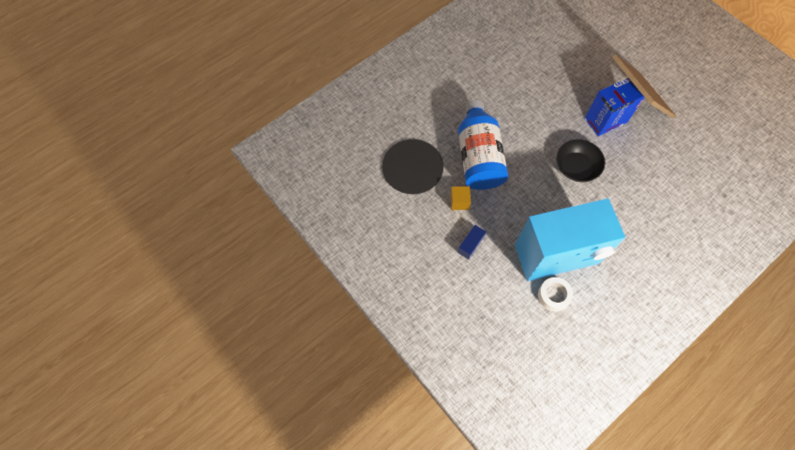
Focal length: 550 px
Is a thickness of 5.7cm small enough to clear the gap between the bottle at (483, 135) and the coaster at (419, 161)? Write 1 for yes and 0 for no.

0

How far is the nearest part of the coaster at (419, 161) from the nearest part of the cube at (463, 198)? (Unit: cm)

2.9cm

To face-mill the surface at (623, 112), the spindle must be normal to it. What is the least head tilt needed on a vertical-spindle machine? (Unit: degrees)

90°

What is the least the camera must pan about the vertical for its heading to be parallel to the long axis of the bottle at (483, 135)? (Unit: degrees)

4°

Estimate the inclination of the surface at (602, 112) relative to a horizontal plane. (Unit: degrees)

90°

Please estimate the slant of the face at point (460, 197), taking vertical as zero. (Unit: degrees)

89°

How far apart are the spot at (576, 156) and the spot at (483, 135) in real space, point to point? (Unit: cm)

17.7cm

